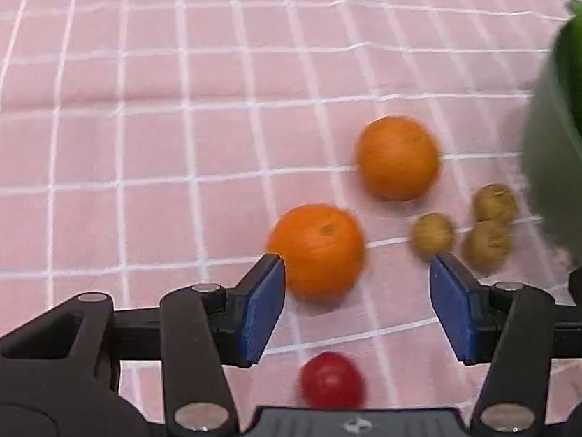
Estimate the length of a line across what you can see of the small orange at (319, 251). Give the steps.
Physical size ≈ 4.5 cm
Opposite edges: (296, 207), (343, 294)
Size in the image = √((343 - 296)² + (294 - 207)²) = 99 px
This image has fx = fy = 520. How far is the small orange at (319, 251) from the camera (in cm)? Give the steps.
Depth = focal length · physical size / size in the image = 520 · 4.5 / 99 = 23.6 cm
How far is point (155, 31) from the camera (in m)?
0.313
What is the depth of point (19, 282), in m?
0.204
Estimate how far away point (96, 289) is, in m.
0.215
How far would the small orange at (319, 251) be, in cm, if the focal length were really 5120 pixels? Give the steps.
Depth = focal length · physical size / size in the image = 5120 · 4.5 / 99 = 232.7 cm
